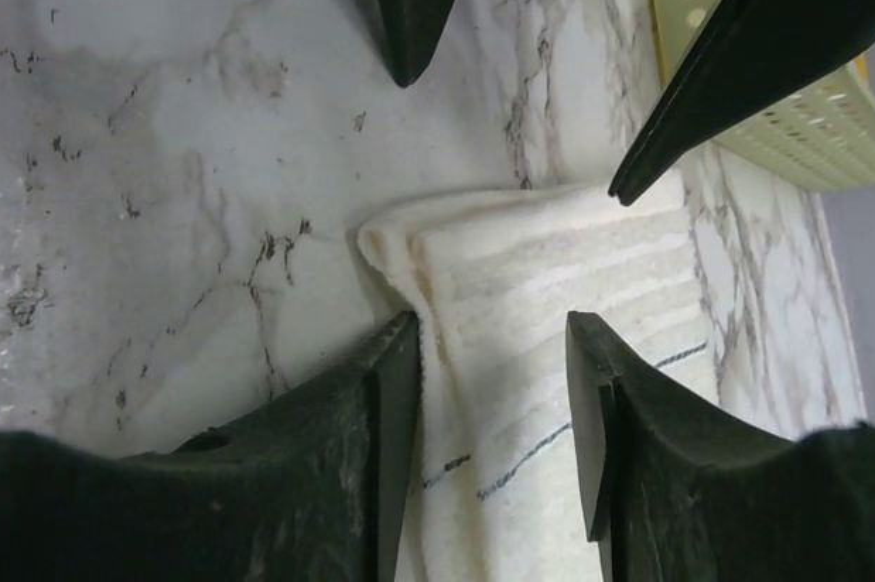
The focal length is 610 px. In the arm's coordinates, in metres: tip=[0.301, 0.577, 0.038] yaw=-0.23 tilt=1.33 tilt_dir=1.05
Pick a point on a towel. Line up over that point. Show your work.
Towel: at (499, 257)
Where the gripper would land: (453, 329)
Gap right in the picture ≈ 0.012 m
Gap up in the picture ≈ 0.021 m
Picture right, in the arm's axes = (cos(yaw), sin(yaw)) = (cos(-0.23), sin(-0.23)) = (0.974, -0.228)
Picture up, in the arm's axes = (-sin(yaw), cos(yaw)) = (0.228, 0.974)
Move = gap right × picture right + gap up × picture up = 0.012 × (0.974, -0.228) + 0.021 × (0.228, 0.974) = (0.016, 0.018) m
Target = tip + move = (0.301, 0.577) + (0.016, 0.018) = (0.317, 0.595) m
Distance to move = √(0.016² + 0.018²) = 0.024 m
Lined up before the move (within 0.02 m)? 0.024 ≥ 0.02, so no
